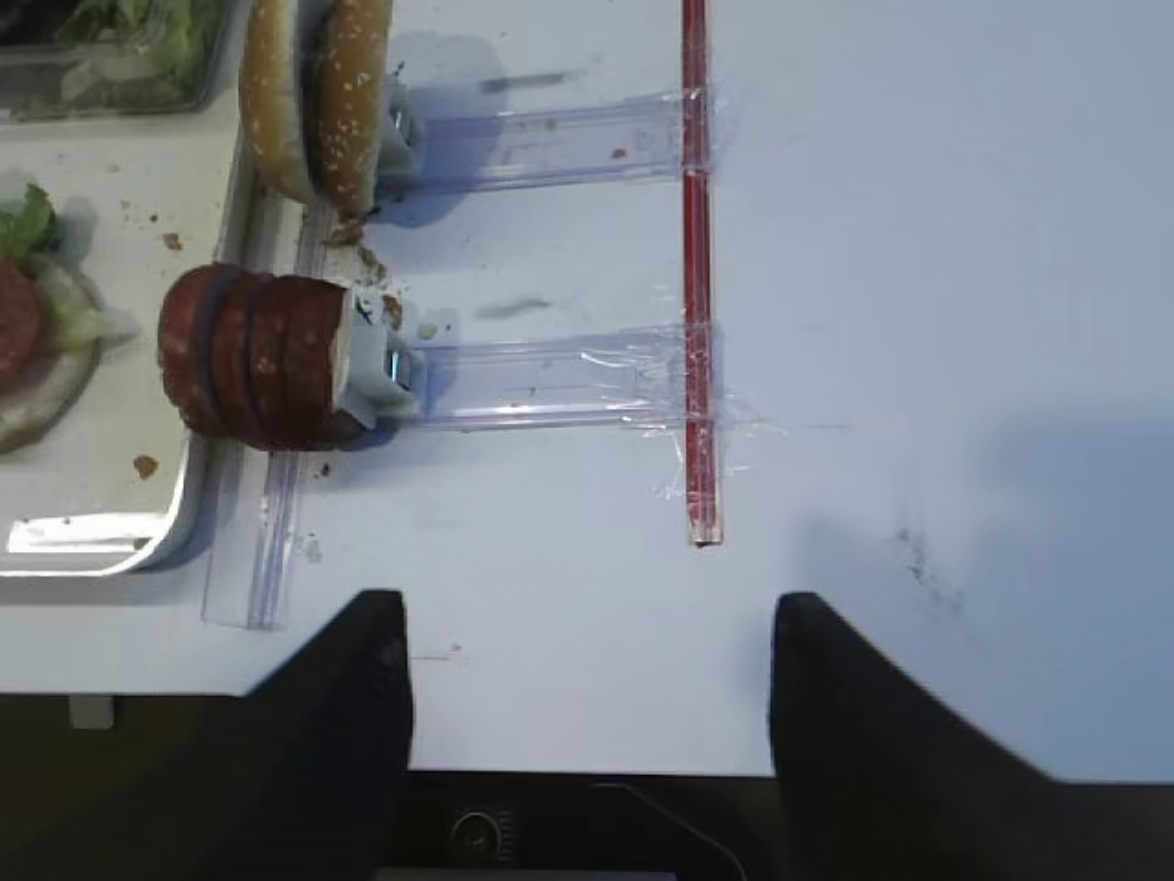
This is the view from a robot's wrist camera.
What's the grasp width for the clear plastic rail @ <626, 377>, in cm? 3.5
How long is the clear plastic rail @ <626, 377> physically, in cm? 10.4
